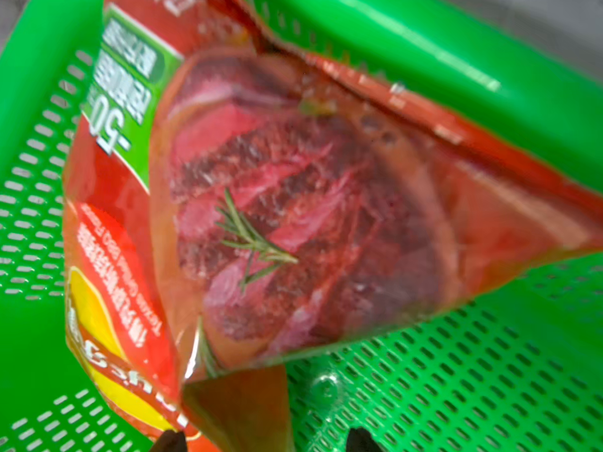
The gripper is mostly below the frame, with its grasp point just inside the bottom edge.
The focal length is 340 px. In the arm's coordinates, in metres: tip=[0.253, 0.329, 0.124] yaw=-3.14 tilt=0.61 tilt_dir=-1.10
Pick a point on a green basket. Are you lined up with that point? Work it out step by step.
Green basket: at (560, 411)
Spot straight below the gripper: (321, 362)
Offset right in the image ≈ 0.112 m
Offset up in the image ≈ -0.013 m
Image right, in the arm's axes = (cos(yaw), sin(yaw)) = (cos(-3.14), sin(-3.14)) = (-1.000, -0.002)
Image up, in the arm's axes = (-sin(yaw), cos(yaw)) = (0.002, -1.000)
Move = offset right * image right + offset up * image up = 0.112 * (-1.000, -0.002) + (-0.013) * (0.002, -1.000) = (-0.112, 0.013) m
New position = tip + move = (0.253, 0.329) + (-0.112, 0.013) = (0.141, 0.342) m
Distance to move = sqrt((-0.112)^2 + 0.013^2) = 0.113 m
Lined up (within 0.02 m)? 0.113 >= 0.02, so no
